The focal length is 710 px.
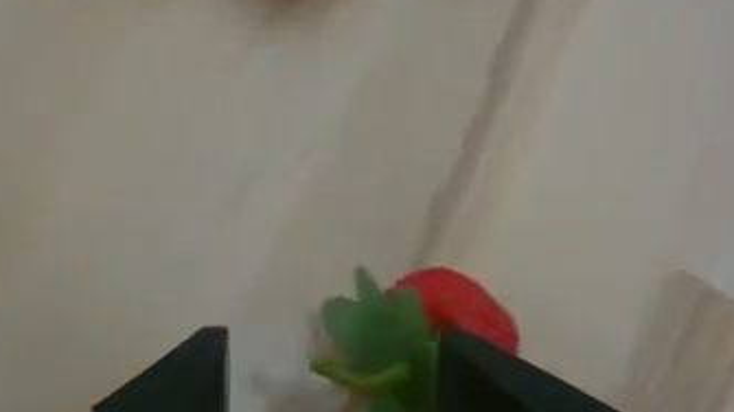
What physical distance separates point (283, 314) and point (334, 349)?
1.3cm

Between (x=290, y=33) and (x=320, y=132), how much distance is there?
0.03m

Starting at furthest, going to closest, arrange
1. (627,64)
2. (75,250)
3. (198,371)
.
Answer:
(627,64), (75,250), (198,371)

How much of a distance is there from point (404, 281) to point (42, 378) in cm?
7.4

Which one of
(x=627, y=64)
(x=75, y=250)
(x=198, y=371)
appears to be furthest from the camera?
(x=627, y=64)

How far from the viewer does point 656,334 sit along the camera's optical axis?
17.0 centimetres

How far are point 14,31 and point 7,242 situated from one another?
0.05 metres

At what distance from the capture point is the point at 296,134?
161 mm

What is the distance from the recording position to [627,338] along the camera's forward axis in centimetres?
16.7

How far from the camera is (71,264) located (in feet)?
0.44

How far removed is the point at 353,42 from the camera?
174 millimetres

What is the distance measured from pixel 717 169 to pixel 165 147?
0.14 meters

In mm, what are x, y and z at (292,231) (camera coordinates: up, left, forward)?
(-5, 16, 152)

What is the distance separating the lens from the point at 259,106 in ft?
0.53

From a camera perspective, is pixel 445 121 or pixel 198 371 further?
pixel 445 121

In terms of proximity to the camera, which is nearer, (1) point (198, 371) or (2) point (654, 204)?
(1) point (198, 371)

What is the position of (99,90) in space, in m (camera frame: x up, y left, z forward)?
(0.025, 0.059, 0.150)

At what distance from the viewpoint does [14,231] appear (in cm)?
13.4

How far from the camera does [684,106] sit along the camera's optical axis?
0.20 meters

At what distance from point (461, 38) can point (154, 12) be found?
2.99 inches

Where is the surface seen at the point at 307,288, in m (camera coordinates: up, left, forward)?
(-0.017, 0.013, 0.149)

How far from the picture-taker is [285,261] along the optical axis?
14.9 centimetres
